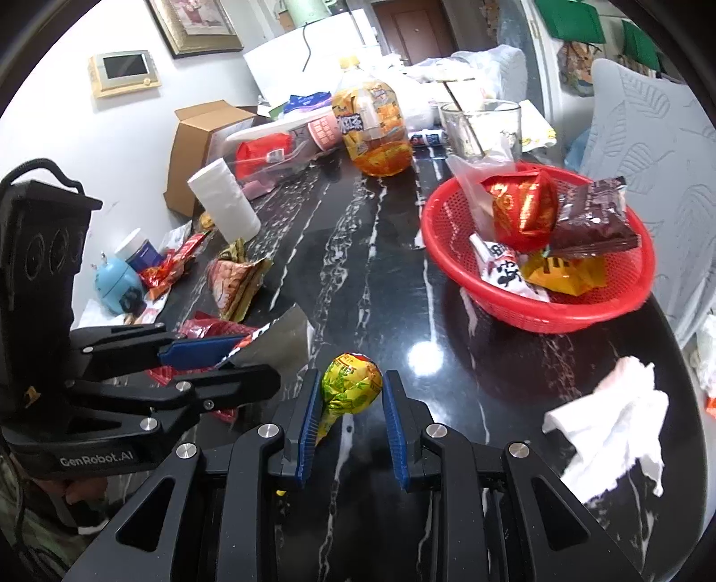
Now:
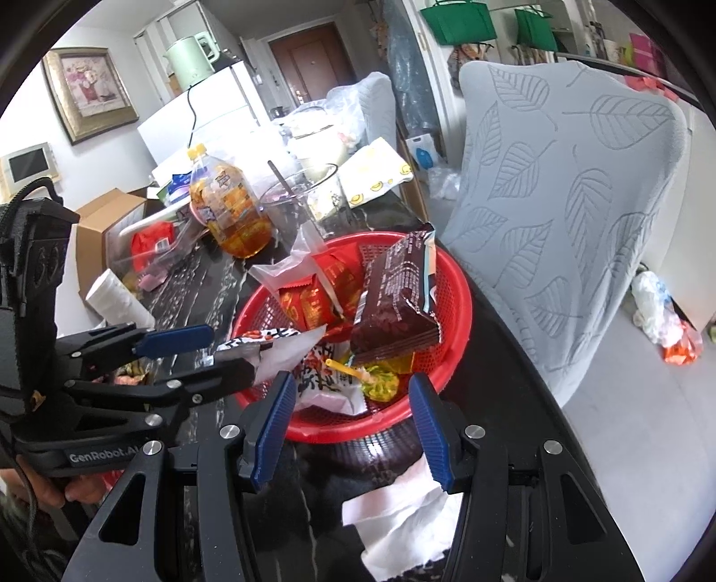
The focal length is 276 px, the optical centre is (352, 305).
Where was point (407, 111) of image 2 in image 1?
hidden
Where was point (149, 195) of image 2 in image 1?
[259, 111]
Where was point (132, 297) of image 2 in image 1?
[241, 191]
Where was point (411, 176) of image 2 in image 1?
[553, 142]
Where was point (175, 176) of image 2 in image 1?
[293, 96]
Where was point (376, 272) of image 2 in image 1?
[578, 193]
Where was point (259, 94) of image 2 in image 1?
[377, 43]
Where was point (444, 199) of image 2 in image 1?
hidden
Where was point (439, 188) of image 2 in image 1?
hidden
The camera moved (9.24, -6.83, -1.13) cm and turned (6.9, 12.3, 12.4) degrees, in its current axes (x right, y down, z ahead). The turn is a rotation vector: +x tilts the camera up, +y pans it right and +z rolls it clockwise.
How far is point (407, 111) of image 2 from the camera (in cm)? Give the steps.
In image 1: hidden, so can't triangulate
Estimated depth ≈ 170.2 cm
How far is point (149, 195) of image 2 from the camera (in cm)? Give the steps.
In image 1: (259, 111)
Lens distortion: too large to triangulate
Estimated depth ≈ 56.5 cm
